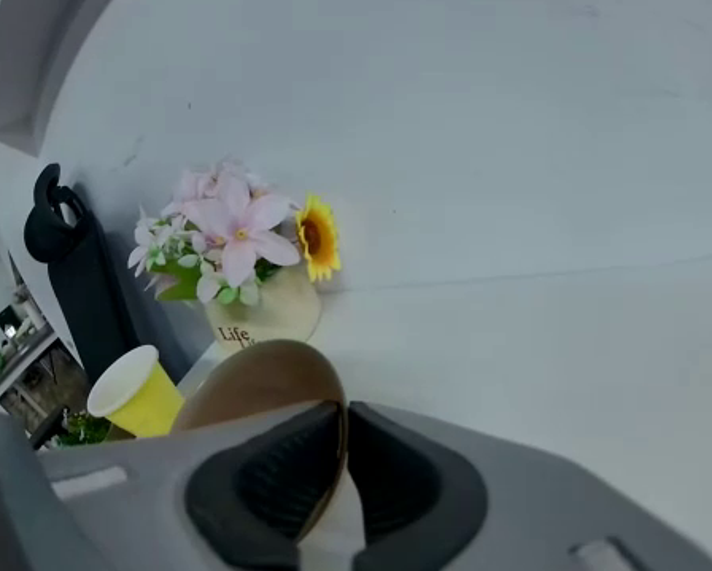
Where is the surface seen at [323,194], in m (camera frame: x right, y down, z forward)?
(-0.035, -0.098, 0.247)

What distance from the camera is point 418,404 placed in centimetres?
15.4

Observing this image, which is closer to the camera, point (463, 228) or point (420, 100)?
point (420, 100)

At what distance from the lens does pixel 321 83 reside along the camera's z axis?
18.4 centimetres

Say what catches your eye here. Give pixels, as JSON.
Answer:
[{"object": "brown bowl", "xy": [261, 385]}]

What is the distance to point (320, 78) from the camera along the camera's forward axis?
0.18m

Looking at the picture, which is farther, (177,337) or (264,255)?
(177,337)

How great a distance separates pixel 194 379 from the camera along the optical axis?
0.23 meters

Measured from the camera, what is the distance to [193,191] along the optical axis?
0.613 ft

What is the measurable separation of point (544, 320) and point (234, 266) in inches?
9.60

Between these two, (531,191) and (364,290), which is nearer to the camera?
(531,191)

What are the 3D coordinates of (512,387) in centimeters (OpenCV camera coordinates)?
(10.8, 7.0, 14.3)

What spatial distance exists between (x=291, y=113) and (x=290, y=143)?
0.03 m

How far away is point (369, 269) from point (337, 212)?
0.08m

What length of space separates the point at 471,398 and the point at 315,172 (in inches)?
9.67

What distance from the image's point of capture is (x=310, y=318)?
250mm

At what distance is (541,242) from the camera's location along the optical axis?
8.52 inches

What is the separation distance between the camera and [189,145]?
242 mm
